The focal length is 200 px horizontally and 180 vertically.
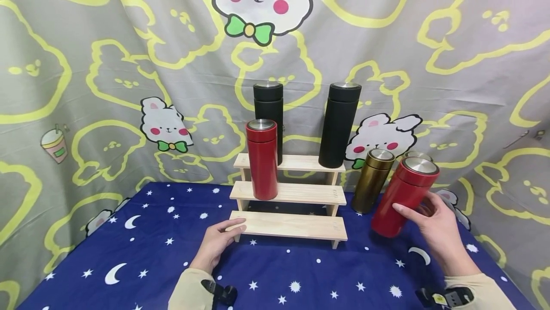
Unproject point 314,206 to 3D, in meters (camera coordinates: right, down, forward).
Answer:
(0.123, 0.176, 0.620)

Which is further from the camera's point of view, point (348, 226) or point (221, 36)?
point (348, 226)

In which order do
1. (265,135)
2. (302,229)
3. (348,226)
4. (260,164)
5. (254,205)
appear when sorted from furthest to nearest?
(254,205) > (348,226) > (302,229) > (260,164) > (265,135)

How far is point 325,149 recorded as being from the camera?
514mm

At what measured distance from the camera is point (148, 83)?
515mm

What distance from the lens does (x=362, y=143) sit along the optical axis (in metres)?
0.56

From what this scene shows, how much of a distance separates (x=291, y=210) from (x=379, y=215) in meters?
0.25

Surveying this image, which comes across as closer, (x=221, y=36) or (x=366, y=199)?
(x=221, y=36)

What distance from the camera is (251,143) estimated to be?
1.365 feet

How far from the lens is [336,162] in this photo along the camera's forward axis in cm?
52.5

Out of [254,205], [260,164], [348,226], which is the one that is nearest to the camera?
[260,164]

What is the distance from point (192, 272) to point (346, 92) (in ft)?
1.64

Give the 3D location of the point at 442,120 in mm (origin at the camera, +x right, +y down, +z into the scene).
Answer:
(422, -97, 504)

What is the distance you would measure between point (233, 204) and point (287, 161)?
0.24 m

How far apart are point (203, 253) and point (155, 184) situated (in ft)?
1.33

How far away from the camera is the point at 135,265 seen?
469mm

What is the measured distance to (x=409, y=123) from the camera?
52.5 cm

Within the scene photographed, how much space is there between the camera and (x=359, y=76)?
44.9cm

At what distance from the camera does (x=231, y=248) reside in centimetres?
50.7

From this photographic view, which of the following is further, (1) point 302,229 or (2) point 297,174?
(2) point 297,174

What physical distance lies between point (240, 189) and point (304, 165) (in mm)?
186

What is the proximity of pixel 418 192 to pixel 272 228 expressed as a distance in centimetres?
32.5

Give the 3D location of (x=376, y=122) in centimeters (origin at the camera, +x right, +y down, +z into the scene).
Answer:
(26.5, -9.7, 52.1)
